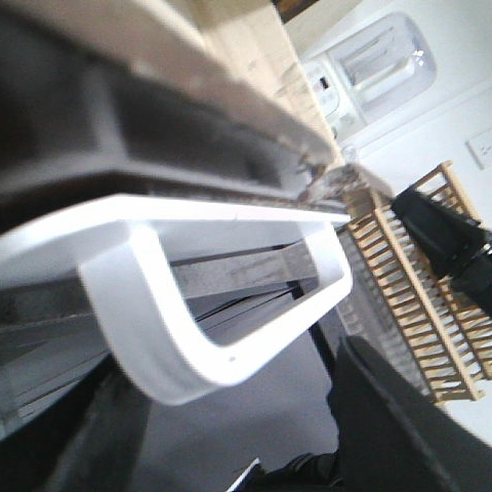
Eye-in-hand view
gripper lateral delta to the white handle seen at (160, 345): 15 millimeters left
